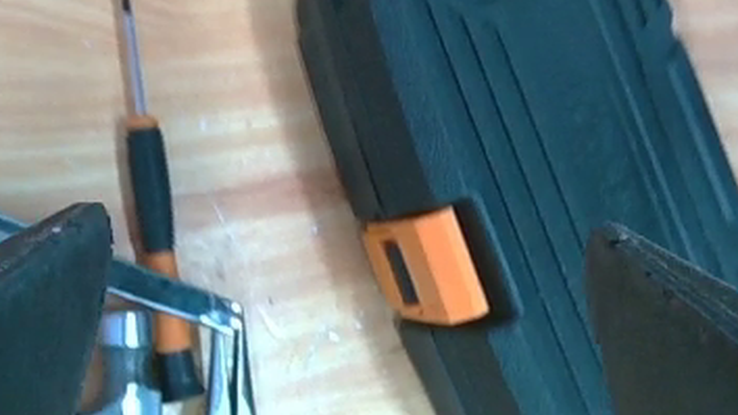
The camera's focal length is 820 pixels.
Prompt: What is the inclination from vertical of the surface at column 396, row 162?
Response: 7 deg

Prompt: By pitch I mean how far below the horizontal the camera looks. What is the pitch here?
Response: 60 deg

